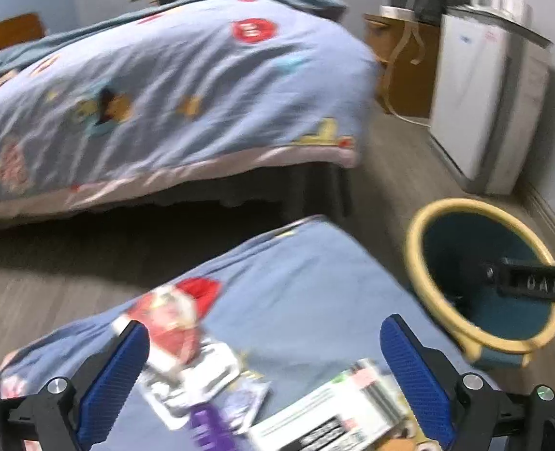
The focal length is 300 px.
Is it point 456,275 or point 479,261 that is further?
point 456,275

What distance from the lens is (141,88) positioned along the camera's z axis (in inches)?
18.11

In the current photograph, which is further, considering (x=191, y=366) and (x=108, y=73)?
(x=108, y=73)

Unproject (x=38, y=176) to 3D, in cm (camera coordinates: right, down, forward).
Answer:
(-55.8, -12.4, 52.6)

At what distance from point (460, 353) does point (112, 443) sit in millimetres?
370

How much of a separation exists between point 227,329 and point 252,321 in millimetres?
28

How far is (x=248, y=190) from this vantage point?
0.567 metres

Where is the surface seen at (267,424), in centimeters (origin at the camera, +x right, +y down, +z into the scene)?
(-0.7, 17.0, 21.4)

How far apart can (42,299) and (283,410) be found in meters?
0.734

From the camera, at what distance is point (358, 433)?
0.200 metres

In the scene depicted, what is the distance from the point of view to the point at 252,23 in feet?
1.404

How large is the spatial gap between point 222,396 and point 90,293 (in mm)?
548

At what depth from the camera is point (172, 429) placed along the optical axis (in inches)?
8.67

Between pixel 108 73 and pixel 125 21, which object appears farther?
pixel 125 21

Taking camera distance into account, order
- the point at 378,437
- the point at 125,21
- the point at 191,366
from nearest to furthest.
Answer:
the point at 378,437 < the point at 191,366 < the point at 125,21

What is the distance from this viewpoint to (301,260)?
1.197 feet

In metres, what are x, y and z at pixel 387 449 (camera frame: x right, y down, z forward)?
(0.102, 0.199, 0.199)

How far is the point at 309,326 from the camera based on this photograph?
0.992 feet

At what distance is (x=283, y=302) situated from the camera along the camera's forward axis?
0.326 metres

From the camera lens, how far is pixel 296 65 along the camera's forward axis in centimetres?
38.0

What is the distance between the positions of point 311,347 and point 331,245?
14.3cm

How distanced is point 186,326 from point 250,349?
69 millimetres

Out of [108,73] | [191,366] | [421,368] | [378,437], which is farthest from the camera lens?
[108,73]
